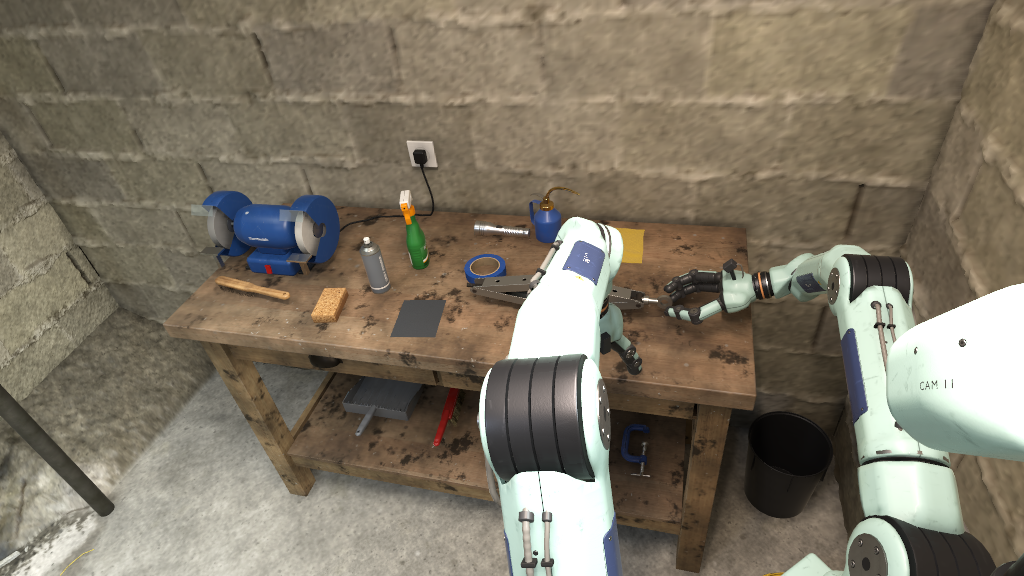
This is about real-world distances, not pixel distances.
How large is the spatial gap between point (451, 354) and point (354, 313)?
32.2 cm

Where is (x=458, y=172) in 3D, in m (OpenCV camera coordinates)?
(-0.162, -0.350, 1.832)

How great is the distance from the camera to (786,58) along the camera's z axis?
4.603ft

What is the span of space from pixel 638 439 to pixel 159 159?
1.886 metres

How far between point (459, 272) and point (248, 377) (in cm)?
73.8

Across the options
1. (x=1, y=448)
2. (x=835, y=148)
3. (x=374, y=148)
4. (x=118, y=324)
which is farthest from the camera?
(x=118, y=324)

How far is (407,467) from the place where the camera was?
1.945 meters

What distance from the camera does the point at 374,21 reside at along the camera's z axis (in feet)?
5.215

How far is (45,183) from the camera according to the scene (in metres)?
2.339

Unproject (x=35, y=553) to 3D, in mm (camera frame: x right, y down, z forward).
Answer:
(-1671, 931, 2117)

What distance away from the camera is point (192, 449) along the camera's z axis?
94.71 inches

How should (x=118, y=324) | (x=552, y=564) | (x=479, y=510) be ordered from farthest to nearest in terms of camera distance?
(x=118, y=324)
(x=479, y=510)
(x=552, y=564)

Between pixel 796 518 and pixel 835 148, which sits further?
pixel 796 518

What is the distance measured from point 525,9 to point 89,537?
229.2 cm

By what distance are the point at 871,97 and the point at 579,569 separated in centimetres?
139.2

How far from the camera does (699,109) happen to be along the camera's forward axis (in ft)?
5.009

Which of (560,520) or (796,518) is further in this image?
(796,518)

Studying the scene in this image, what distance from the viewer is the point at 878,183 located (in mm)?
1524

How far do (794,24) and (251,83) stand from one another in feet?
4.884

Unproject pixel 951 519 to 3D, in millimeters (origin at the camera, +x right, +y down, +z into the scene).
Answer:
(499, 263, 685)

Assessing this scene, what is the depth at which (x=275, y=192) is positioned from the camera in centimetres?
206.8

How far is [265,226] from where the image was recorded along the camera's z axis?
1650 millimetres

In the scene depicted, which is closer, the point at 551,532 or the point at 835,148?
the point at 551,532
